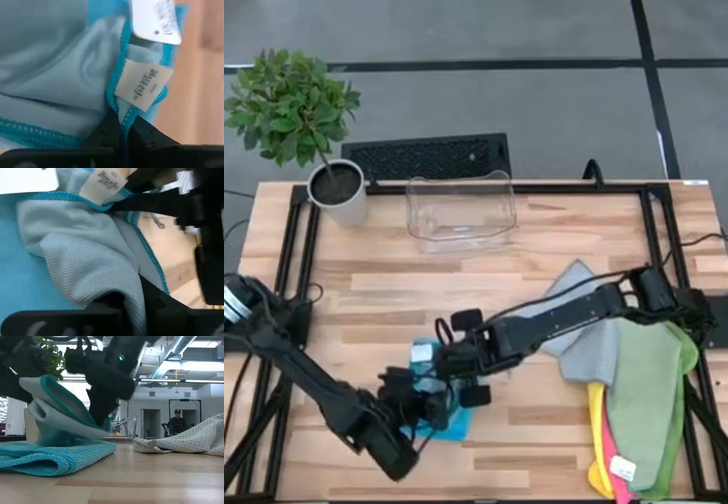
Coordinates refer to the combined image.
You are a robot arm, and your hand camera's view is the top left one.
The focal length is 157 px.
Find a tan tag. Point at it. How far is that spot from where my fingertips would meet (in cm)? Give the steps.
Where the fingertips would meet: pixel (120, 114), depth ~ 10.9 cm
Tan tag: pixel (144, 87), depth ~ 9.1 cm
Ahead = object depth - fingertip depth = 9.1 - 10.9 = -1.8 cm
Right of the fingertips ~ 1.3 cm
Down from the fingertips ~ -1.9 cm
Total distance = sqrt(ahead**2 + right**2 + down**2) = sqrt((-1.8)**2 + 1.3**2 + (-1.9)**2) = 2.9 cm
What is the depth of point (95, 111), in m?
0.108
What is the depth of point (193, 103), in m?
0.169
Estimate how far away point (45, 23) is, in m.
0.109
